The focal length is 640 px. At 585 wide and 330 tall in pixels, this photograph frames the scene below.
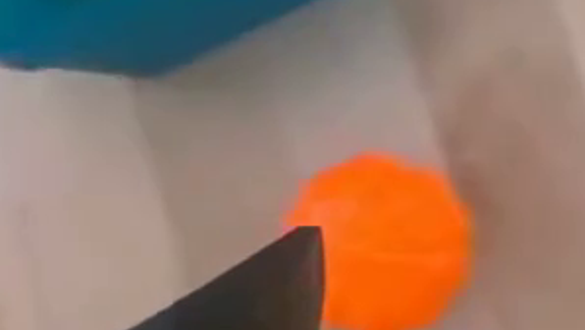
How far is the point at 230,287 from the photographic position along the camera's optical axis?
84 millimetres

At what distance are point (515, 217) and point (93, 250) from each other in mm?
141

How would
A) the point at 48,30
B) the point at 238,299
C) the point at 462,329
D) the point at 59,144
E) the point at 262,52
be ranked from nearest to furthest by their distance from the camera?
the point at 238,299, the point at 48,30, the point at 462,329, the point at 262,52, the point at 59,144

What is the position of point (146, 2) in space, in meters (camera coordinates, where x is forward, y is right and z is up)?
(0.170, -0.035, 0.040)

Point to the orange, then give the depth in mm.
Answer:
(379, 246), 165 mm

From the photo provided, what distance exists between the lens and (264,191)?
0.705 feet

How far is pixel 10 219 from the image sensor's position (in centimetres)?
24.3

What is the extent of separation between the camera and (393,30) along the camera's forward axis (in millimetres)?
207

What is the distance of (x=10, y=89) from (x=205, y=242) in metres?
0.09

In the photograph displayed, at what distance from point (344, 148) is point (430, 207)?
0.05 metres

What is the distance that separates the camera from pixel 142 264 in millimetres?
226

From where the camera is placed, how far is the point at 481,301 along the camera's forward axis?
0.19m

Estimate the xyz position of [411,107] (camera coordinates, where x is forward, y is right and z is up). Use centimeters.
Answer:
(20.2, 3.8, 1.9)

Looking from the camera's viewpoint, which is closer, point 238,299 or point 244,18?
point 238,299

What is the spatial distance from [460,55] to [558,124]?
3.8 cm

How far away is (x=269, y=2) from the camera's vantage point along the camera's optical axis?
0.20 meters

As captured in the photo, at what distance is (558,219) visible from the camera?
185 mm

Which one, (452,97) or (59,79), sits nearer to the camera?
(452,97)
